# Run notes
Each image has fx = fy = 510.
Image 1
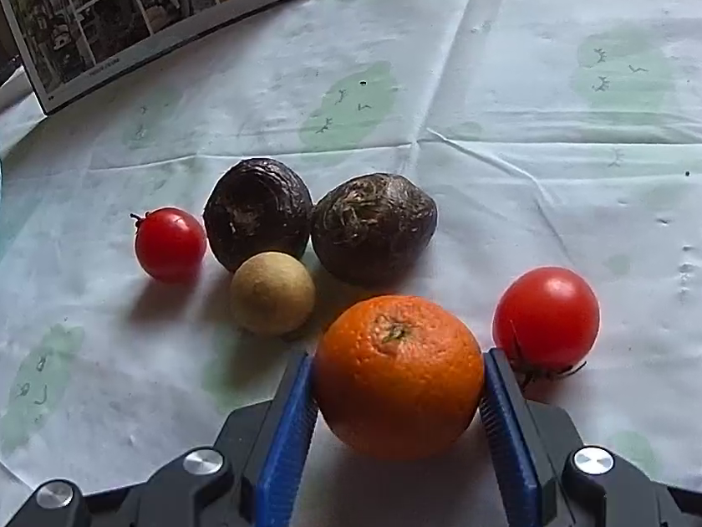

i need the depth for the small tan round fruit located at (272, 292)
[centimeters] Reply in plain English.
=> 14.8 centimetres.
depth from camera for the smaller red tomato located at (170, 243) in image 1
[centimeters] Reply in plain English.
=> It's roughly 17.9 centimetres from the lens.
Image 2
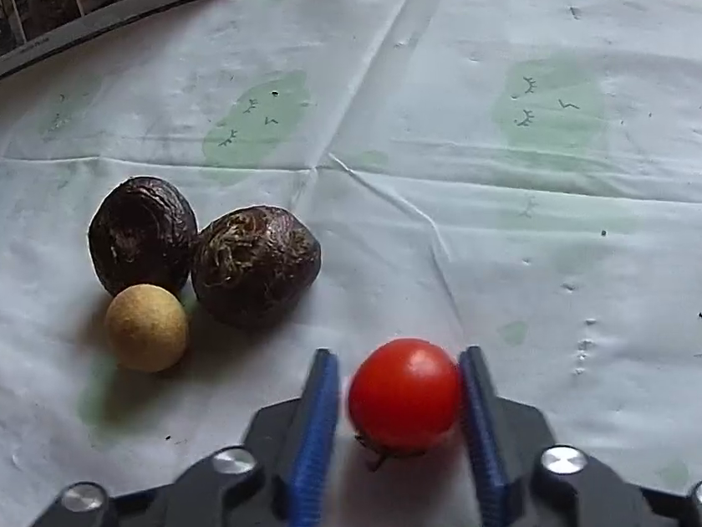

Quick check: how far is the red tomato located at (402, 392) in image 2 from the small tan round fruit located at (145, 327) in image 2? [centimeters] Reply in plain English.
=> Best guess: 7.6 centimetres.
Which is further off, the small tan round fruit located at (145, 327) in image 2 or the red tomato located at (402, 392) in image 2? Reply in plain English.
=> Looks like the small tan round fruit.
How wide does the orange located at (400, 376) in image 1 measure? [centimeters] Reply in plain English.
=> 3.7 centimetres
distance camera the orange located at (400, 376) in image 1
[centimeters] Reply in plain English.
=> About 10.2 centimetres.
